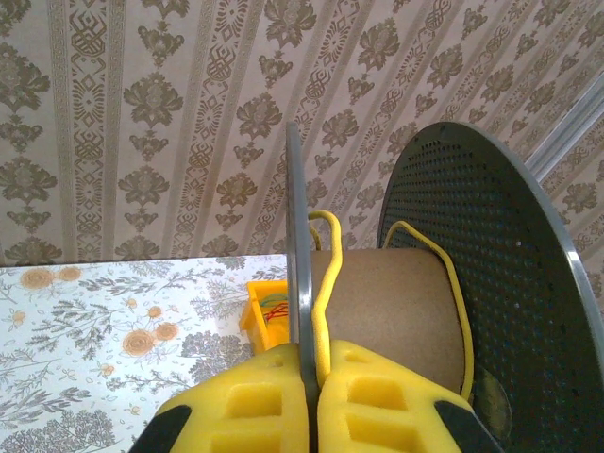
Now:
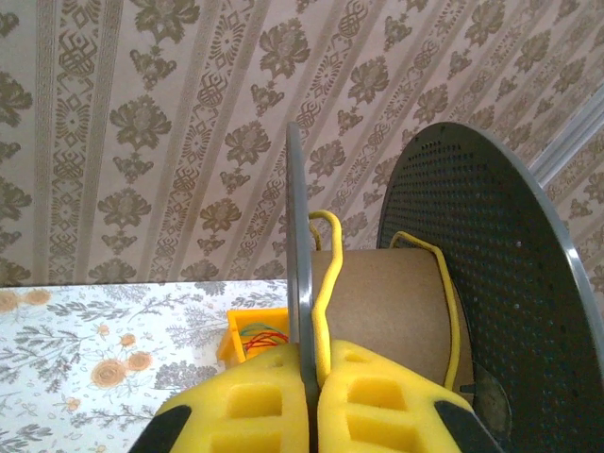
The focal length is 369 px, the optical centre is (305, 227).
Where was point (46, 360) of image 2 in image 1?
[81, 331]
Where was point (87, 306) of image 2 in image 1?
[115, 281]
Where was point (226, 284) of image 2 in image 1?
[246, 258]
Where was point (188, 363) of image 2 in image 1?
[212, 333]
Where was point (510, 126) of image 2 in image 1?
[531, 87]
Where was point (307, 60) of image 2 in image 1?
[313, 27]
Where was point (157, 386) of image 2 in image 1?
[183, 354]
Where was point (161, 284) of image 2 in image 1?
[184, 260]
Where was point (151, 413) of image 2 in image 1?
[180, 379]
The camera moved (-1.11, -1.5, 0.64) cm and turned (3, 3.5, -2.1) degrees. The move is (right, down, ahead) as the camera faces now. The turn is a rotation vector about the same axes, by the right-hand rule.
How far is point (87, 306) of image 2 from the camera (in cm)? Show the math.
Match in image 1: (115, 281)
Lens distortion: small
Without the rotation = (115, 281) rotated by (-3, -3.5, 2.1) degrees = (81, 295)
Shift in y = 295 − 306 = -11 px
Pixels from centre = 295 − 227 = 68 px
Depth = (focal length × move down − pixels from centre × move ahead) / shift = (369 × (-1.5) − 68 × 0.64) / (-11) = (-553.5 − 43.52) / (-11) = -597.02 / (-11) = 54.3 cm
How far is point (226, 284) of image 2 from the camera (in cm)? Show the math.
Match in image 1: (246, 258)
Lens distortion: small
Without the rotation = (246, 258) rotated by (-3, -3.5, 2.1) degrees = (221, 275)
Shift in y = 275 − 284 = -9 px, too small to triangulate
Depth by eye ≈ 70.0 cm
